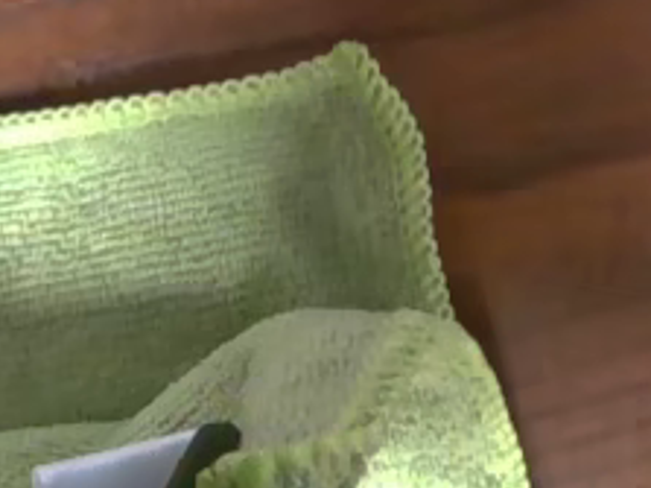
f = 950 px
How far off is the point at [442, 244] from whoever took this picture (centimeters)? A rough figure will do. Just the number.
15

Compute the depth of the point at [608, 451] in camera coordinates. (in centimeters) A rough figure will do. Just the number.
15

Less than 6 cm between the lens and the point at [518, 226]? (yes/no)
no

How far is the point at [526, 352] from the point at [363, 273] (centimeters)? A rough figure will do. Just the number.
3

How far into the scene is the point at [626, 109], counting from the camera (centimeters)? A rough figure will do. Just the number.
15

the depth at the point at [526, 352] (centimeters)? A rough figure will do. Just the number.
15

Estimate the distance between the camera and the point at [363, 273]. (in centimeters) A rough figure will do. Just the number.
15

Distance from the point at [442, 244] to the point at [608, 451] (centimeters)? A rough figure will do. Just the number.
4

